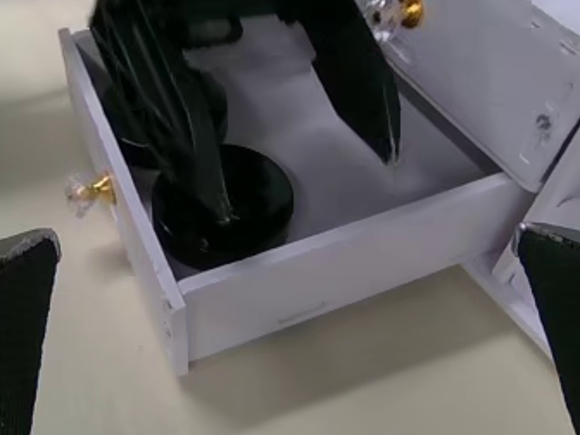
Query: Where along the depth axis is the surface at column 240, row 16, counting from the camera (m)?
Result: About 0.237 m.
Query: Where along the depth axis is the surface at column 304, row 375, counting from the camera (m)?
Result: About 0.255 m.
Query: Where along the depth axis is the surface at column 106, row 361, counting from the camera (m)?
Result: About 0.246 m.
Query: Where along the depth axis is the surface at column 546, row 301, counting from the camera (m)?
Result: About 0.101 m.
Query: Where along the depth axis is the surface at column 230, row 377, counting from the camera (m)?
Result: About 0.250 m.
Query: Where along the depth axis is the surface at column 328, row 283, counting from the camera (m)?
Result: About 0.244 m.
